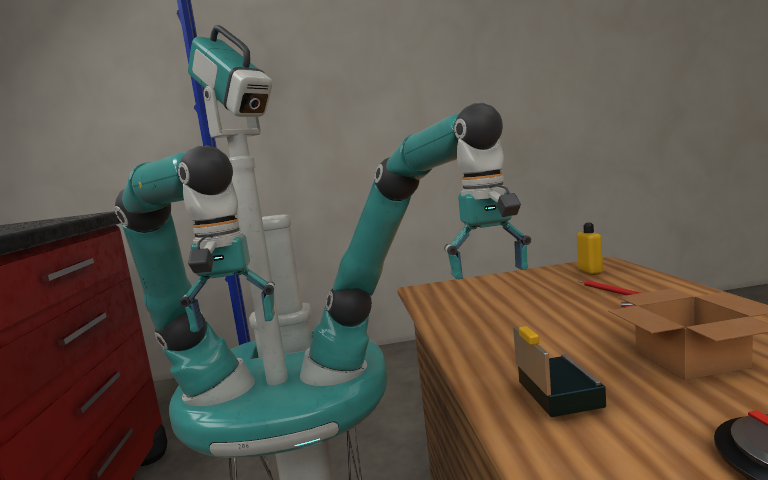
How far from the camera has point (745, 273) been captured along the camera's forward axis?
11.942 feet

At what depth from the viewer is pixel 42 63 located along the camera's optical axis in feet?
9.211

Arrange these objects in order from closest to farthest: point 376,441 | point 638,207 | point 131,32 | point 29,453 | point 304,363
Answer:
point 304,363
point 29,453
point 376,441
point 131,32
point 638,207

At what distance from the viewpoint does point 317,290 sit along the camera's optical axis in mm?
3239

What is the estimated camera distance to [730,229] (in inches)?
140.25

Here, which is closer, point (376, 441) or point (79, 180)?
point (376, 441)

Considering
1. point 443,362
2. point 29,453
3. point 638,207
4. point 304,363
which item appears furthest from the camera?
point 638,207

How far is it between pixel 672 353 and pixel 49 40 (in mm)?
3543

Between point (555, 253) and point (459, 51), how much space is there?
1617 millimetres

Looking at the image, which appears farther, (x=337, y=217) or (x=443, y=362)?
(x=337, y=217)

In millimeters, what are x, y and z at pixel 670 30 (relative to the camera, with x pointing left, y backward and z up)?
(-2050, -3256, 1499)

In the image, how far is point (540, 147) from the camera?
327.4 centimetres

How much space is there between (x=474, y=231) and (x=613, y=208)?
1083mm

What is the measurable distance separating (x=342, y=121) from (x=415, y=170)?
7.635ft

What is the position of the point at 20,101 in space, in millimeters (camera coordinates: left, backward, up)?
(2256, -2825, 860)

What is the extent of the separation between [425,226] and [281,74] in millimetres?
1412

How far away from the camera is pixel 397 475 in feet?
6.403

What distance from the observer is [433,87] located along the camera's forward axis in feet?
10.226

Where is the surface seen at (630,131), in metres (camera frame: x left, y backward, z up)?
(-1.807, -3.338, 0.796)

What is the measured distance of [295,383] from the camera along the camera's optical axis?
3.531ft

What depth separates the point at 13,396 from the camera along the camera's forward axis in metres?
1.351

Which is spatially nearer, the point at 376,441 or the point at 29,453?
the point at 29,453

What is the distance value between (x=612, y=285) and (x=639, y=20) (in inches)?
106.98
